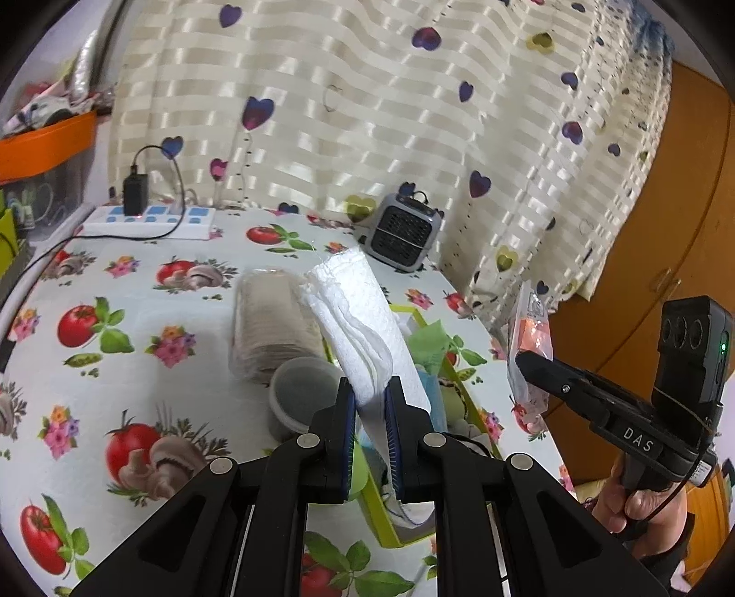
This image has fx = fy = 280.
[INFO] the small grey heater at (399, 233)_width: 13cm
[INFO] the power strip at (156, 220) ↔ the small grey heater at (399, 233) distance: 43cm
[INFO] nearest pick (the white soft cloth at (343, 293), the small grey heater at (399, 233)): the white soft cloth
